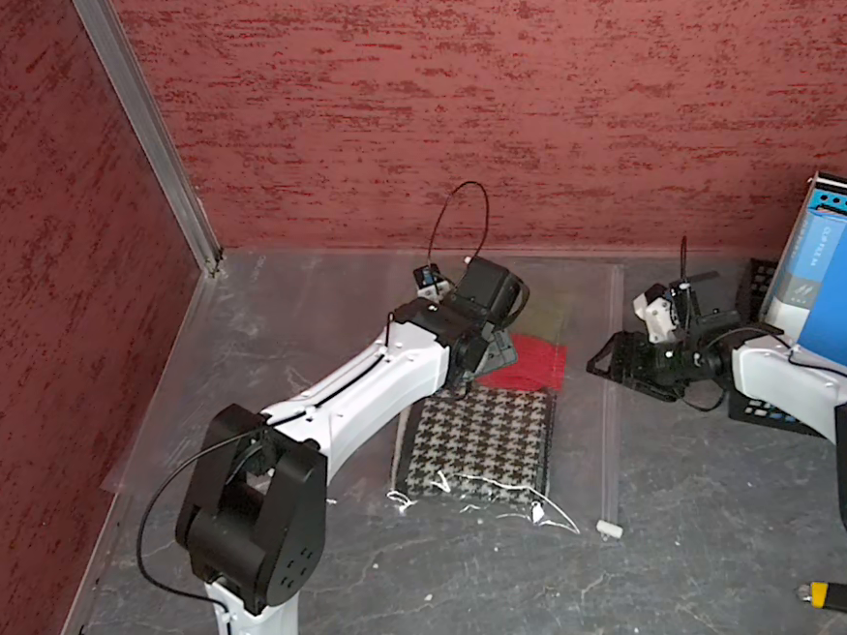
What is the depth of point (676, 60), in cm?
97.2
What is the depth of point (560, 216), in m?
1.19
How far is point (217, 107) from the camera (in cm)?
104.5
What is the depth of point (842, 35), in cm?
95.1
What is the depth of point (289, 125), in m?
1.06
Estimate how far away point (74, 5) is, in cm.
88.9
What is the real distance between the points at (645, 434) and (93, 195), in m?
0.82
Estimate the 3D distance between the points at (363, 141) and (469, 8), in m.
0.27
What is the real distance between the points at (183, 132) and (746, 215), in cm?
91.6
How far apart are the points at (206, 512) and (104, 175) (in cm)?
65.9
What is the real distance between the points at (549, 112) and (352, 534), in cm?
65.7
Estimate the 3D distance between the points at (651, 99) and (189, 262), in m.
0.83
